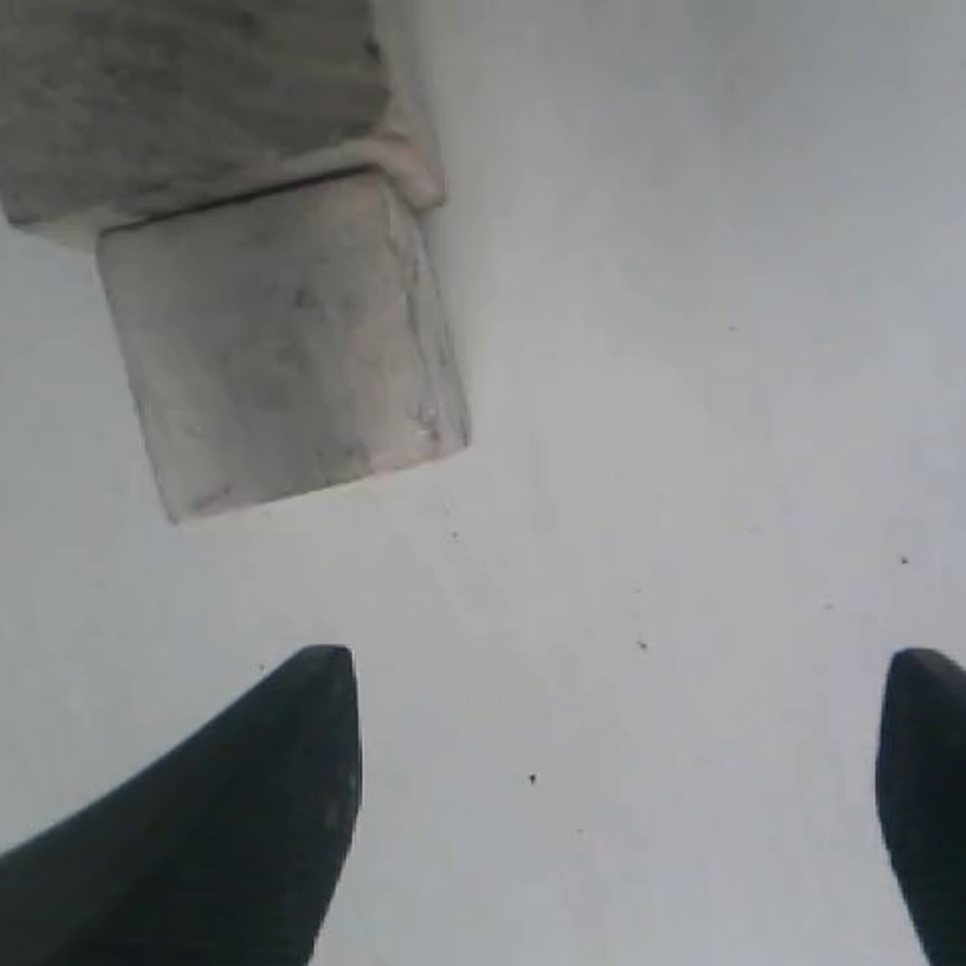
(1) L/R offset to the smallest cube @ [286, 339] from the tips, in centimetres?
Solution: Left 4.2 cm
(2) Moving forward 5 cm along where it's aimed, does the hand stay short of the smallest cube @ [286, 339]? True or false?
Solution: False
